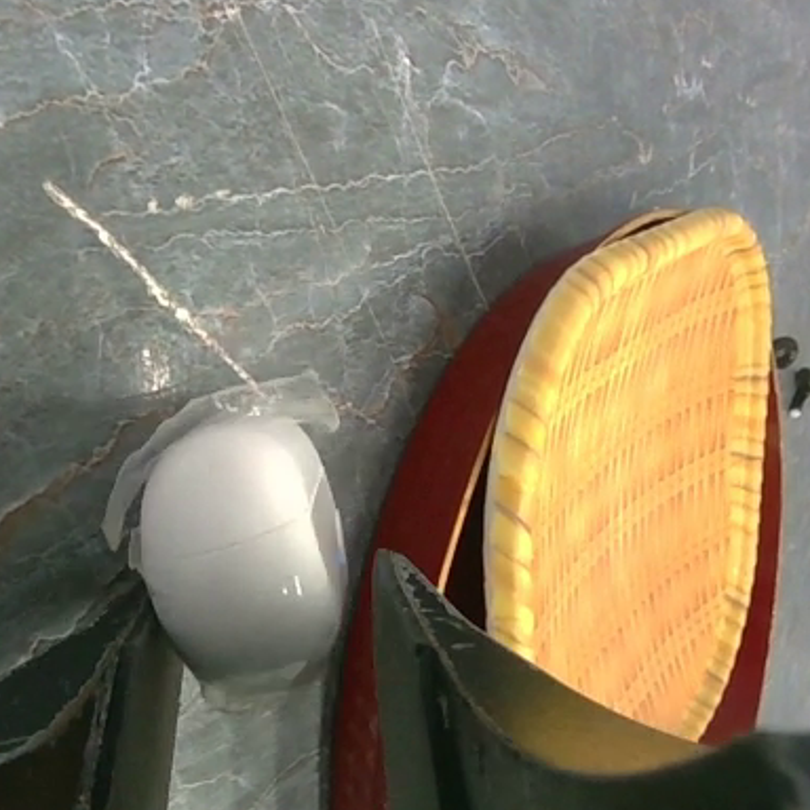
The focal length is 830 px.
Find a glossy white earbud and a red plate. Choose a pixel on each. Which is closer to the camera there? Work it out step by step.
Glossy white earbud: pixel (241, 536), depth: about 11.9 cm
Red plate: pixel (416, 488), depth: about 19.5 cm
Comparison: 11.9 < 19.5
Answer: glossy white earbud
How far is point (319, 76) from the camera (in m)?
0.17
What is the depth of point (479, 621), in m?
0.20
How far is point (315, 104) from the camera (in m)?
0.17
